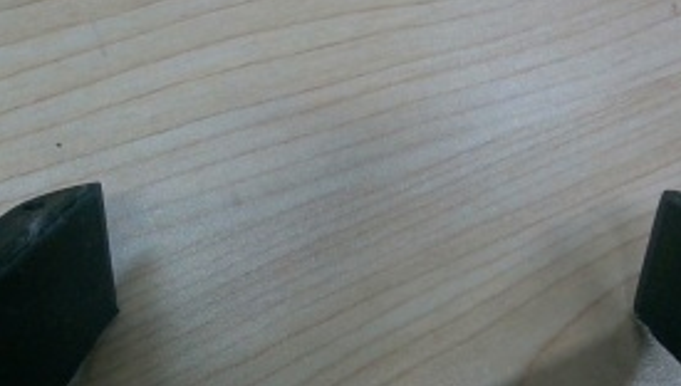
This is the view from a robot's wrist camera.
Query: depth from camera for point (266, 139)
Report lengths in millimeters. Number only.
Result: 111
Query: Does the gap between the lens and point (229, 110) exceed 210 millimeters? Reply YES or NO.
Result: NO
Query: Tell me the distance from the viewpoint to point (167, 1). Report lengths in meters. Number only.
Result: 0.125
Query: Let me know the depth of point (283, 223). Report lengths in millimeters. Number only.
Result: 103
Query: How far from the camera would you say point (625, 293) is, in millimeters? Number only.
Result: 100
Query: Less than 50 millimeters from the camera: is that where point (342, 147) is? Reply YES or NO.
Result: NO
